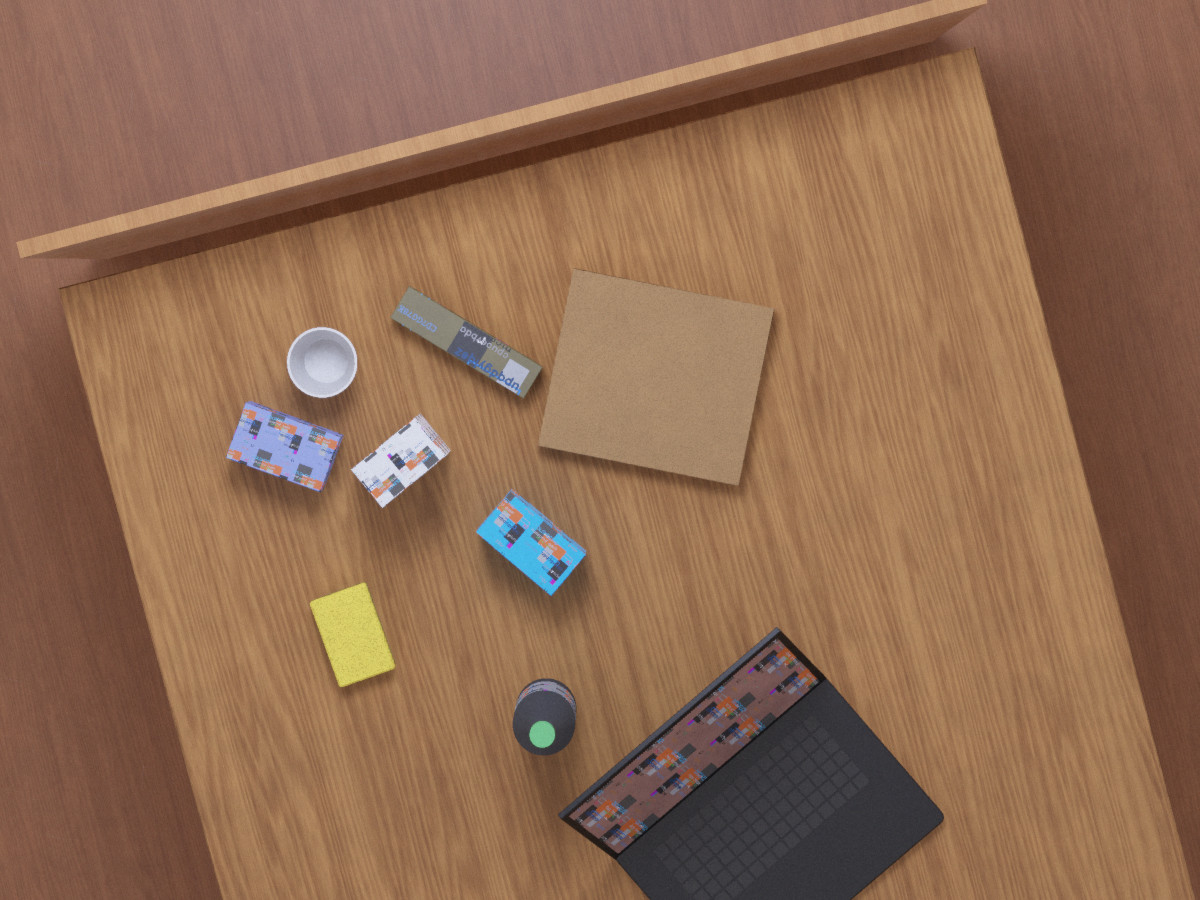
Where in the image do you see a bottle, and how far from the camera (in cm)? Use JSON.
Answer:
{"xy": [544, 717], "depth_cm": 507.0}

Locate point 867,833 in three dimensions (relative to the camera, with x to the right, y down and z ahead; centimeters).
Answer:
(33.5, 48.1, 531.4)

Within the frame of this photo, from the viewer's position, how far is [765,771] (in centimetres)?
531.1

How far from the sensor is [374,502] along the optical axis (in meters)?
5.310

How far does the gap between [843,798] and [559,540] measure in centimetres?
48.9

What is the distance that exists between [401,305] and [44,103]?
0.951m

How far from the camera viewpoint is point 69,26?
5978 mm

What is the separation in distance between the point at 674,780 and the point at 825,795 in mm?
202

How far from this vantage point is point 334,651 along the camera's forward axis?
5.293m

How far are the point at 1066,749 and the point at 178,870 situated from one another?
139.9cm

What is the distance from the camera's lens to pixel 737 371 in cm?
527.0

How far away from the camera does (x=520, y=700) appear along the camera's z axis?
17.000ft

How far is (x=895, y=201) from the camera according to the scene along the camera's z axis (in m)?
5.291

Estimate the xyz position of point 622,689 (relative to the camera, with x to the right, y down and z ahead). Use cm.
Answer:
(2.8, 30.1, 531.9)

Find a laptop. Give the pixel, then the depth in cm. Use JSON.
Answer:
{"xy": [758, 792], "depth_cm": 531.2}

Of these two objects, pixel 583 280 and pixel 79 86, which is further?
pixel 79 86

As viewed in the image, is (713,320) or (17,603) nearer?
(713,320)

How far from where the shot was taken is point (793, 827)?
17.436 ft

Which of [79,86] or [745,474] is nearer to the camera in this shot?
[745,474]
